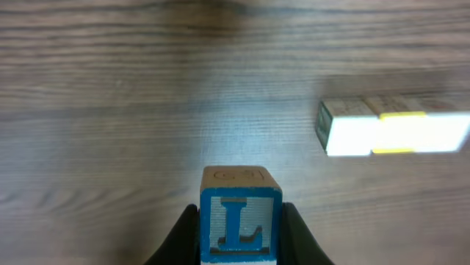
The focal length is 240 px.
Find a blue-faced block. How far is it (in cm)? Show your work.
Location: (240, 190)
Edge pixels: (200, 215), (280, 215)
Apparent size = 280 - 200 = 80 px
Actual size ≈ 2.8 cm
Depth = focal length × actual size / apparent size = 240 × 2.8 / 80 = 8.4 cm
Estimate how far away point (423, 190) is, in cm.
23.3
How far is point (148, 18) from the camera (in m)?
0.15
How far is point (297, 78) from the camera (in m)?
0.17
